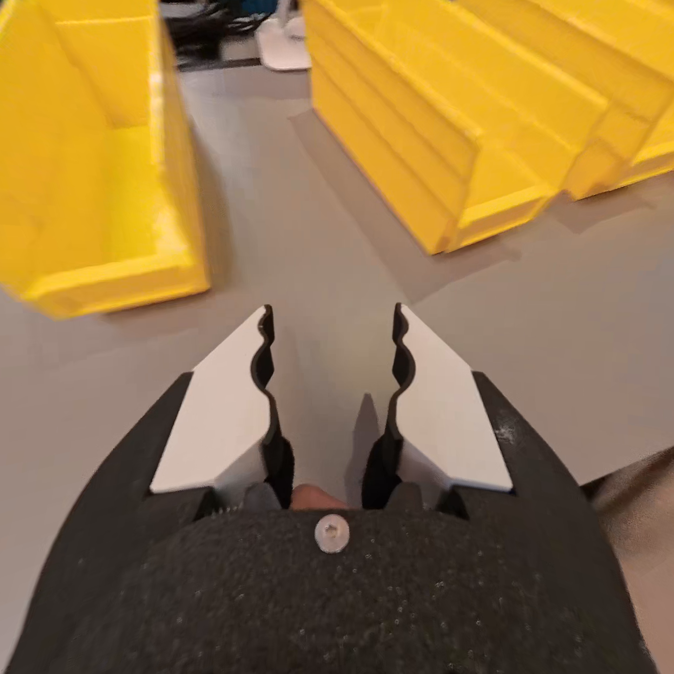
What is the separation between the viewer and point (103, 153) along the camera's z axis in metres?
0.280

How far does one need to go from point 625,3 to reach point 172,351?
524mm

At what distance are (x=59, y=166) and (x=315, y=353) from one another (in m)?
0.241

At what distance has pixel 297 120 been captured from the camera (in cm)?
34.0

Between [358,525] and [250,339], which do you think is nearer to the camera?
[358,525]

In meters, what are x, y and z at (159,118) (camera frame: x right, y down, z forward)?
(-0.097, -0.120, 0.155)

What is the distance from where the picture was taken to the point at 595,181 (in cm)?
26.9

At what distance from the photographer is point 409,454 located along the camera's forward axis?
2.72 inches

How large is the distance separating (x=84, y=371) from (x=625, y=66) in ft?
1.523

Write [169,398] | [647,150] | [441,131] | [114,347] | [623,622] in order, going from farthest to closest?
1. [647,150]
2. [114,347]
3. [441,131]
4. [169,398]
5. [623,622]

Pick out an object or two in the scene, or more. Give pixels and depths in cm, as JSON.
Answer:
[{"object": "yellow bins", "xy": [91, 164], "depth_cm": 25.4}]

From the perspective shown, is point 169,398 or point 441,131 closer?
point 169,398

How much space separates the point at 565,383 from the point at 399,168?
21.1 cm

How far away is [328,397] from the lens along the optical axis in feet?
0.637

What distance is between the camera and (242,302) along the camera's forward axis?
225 mm

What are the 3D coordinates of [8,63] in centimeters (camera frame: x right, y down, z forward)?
(-22.6, -18.8, 19.5)

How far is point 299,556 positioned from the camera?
47mm

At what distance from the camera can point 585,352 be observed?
8.49 inches
